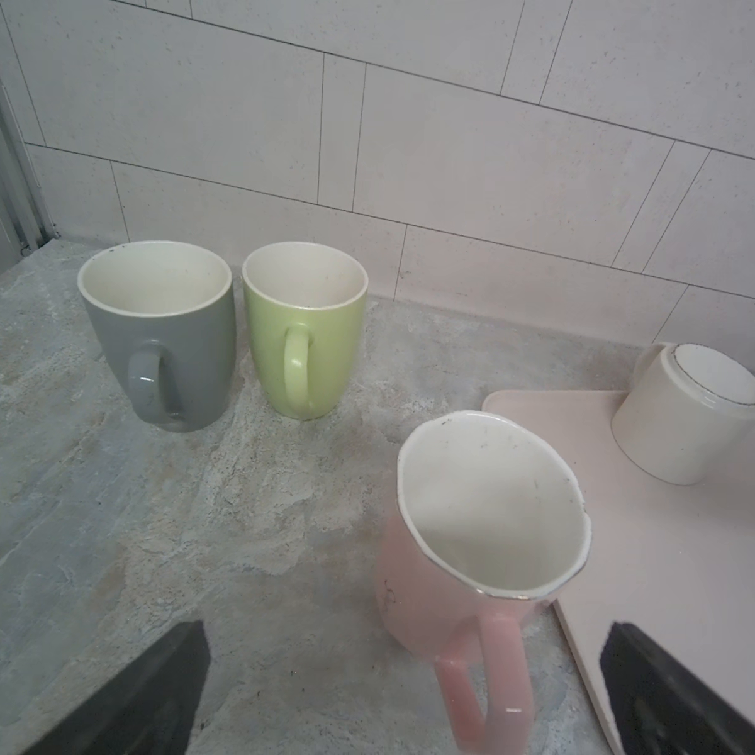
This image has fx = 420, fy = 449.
the green mug at [307, 333] forward distance from tips along the gripper's axis (millimetres): 179
gripper-frame in-plane gripper move to the green mug at [307, 333] (millimetres; positive means right and down): (-60, -5)
sideways offset of the grey mug at [162, 341] from fingertips (millimetres; positive means right): -134
